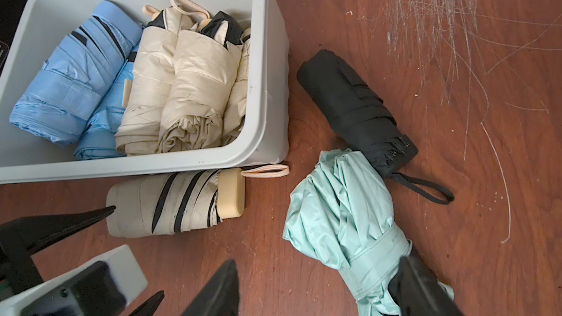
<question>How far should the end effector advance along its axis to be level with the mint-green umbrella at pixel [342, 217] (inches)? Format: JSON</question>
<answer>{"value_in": 5.0}</answer>
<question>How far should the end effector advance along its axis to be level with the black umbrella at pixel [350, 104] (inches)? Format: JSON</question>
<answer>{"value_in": 8.3}</answer>
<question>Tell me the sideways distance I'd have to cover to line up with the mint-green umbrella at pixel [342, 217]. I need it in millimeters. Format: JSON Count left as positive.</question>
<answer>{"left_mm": -17}</answer>
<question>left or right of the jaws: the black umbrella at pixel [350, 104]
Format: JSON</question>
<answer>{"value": "right"}</answer>
